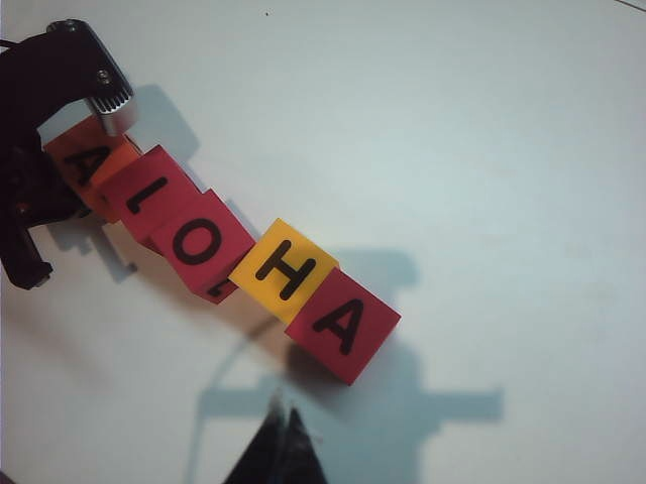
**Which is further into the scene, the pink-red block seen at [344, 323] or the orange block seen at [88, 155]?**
The orange block.

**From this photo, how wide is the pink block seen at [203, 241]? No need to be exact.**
49 mm.

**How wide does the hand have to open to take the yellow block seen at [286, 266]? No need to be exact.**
48 mm.

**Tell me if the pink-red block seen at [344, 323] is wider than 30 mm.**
Yep.

